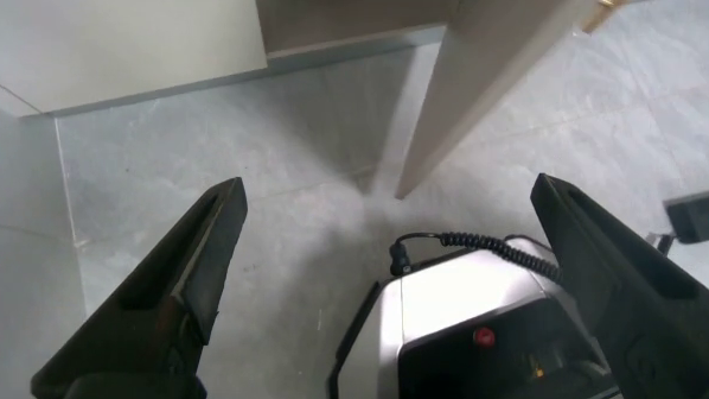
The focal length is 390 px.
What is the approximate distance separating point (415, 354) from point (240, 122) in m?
0.582

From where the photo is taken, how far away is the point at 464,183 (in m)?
0.857

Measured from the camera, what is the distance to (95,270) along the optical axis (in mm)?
743

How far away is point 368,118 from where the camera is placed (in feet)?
2.832

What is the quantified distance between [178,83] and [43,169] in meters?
0.285

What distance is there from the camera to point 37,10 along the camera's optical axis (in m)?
0.481

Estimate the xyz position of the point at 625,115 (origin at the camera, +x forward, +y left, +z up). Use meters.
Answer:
(0.943, -0.675, 0.208)

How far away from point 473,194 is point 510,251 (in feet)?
1.015

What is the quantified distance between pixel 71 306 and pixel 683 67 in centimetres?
150.6

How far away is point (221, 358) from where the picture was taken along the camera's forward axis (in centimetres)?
72.8

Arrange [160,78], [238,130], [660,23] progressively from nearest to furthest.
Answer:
[160,78], [238,130], [660,23]

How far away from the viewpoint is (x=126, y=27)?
54.7cm

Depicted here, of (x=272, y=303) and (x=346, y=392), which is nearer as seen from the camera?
(x=346, y=392)

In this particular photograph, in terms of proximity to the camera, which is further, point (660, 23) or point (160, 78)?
point (660, 23)

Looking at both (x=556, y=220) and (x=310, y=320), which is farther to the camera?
(x=310, y=320)

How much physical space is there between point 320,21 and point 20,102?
1.770ft

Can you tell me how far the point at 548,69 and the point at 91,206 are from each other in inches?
42.05

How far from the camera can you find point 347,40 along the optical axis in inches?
30.28

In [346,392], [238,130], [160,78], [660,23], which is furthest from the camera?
[660,23]

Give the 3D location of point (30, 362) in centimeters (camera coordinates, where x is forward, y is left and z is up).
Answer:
(56.5, 47.8, -24.0)

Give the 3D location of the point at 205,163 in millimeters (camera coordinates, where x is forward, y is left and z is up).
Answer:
(801, 308, 74)

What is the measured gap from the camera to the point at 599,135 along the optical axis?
922 millimetres

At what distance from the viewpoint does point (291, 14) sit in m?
0.758
